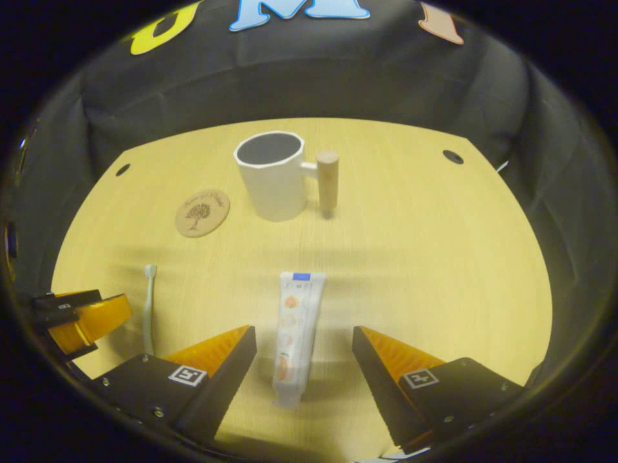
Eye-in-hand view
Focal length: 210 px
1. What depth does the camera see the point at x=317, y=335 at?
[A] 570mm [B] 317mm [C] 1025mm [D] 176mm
D
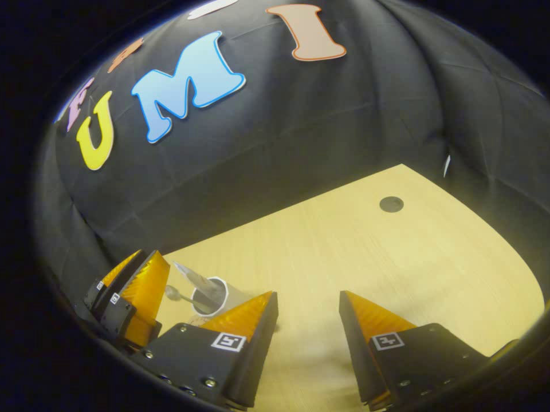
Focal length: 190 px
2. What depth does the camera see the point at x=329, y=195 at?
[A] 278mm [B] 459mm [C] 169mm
B
